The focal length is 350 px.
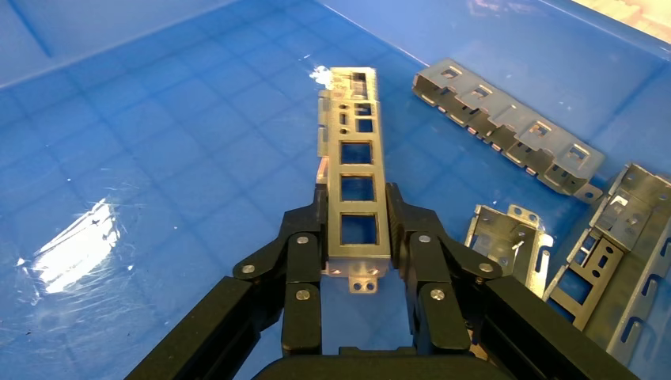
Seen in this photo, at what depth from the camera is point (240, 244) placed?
0.17 meters

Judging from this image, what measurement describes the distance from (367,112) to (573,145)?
11.8cm

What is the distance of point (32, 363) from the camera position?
0.13 metres

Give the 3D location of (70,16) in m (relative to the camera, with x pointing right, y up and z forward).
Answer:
(-0.166, 0.111, 0.213)

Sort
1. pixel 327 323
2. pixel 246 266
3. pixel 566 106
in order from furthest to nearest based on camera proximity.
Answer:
1. pixel 566 106
2. pixel 327 323
3. pixel 246 266

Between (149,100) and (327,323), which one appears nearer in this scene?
(327,323)

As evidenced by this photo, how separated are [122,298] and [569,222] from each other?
22.2cm

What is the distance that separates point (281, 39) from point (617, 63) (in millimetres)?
205

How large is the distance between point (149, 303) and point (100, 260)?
0.111ft

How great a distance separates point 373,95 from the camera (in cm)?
19.5

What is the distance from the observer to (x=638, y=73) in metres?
0.17

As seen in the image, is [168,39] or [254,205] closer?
[254,205]

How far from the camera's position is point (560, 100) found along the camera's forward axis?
0.650 ft

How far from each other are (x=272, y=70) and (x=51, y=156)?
0.14 meters

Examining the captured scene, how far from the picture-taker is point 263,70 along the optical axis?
234mm

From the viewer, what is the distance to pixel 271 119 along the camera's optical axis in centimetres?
21.0

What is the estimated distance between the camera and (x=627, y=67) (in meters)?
0.17

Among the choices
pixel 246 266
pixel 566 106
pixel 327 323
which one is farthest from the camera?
pixel 566 106

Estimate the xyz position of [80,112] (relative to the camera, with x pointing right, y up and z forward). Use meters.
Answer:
(-0.154, 0.049, 0.205)

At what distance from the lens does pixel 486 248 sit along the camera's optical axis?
0.545ft

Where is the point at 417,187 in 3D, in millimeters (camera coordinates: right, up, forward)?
(44, 4, 188)

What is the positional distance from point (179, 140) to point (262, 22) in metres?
0.12

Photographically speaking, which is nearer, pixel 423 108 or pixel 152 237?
pixel 152 237
